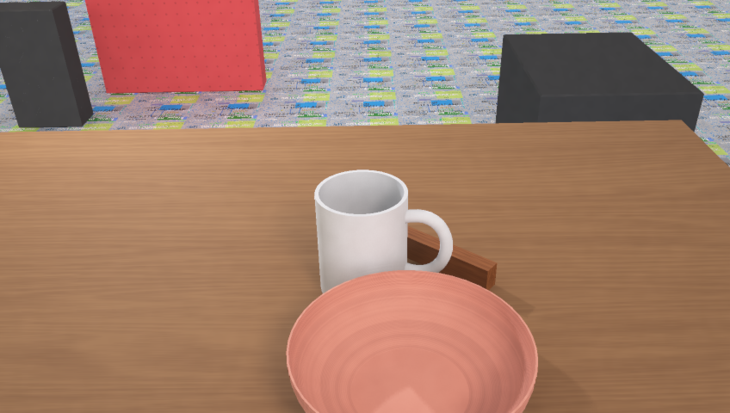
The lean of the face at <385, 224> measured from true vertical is 0 deg.
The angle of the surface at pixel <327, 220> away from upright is 0 deg.
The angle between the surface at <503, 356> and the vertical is 50 deg.
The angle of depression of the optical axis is 31 deg.
